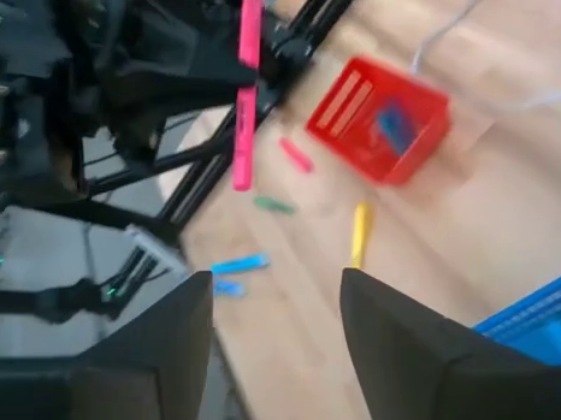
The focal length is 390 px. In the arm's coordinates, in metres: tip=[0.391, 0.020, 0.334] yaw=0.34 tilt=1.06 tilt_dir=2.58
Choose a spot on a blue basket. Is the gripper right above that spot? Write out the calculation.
Blue basket: pixel (519, 326)
Where the gripper would land: (555, 346)
Error right in the image ≈ -0.019 m
Error up in the image ≈ 0.016 m
Image right, in the arm's axes = (cos(yaw), sin(yaw)) = (cos(0.34), sin(0.34)) = (0.943, 0.333)
Image up, in the arm's axes = (-sin(yaw), cos(yaw)) = (-0.333, 0.943)
Move = error right * image right + error up * image up = -0.019 * (0.943, 0.333) + 0.016 * (-0.333, 0.943) = (-0.023, 0.009) m
New position = tip + move = (0.391, 0.020) + (-0.023, 0.009) = (0.368, 0.029) m
Length of the move = sqrt((-0.023)^2 + 0.009^2) = 0.025 m
Lined up (within 0.02 m)? 0.025 >= 0.02, so no
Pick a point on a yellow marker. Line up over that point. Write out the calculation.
Yellow marker: pixel (361, 211)
Where the gripper would land: (555, 346)
Error right in the image ≈ -0.157 m
Error up in the image ≈ 0.169 m
Image right, in the arm's axes = (cos(yaw), sin(yaw)) = (cos(0.34), sin(0.34)) = (0.943, 0.333)
Image up, in the arm's axes = (-sin(yaw), cos(yaw)) = (-0.333, 0.943)
Move = error right * image right + error up * image up = -0.157 * (0.943, 0.333) + 0.169 * (-0.333, 0.943) = (-0.204, 0.107) m
New position = tip + move = (0.391, 0.020) + (-0.204, 0.107) = (0.187, 0.127) m
Length of the move = sqrt((-0.204)^2 + 0.107^2) = 0.230 m
Lined up already (within 0.02 m)? 0.230 >= 0.02, so no
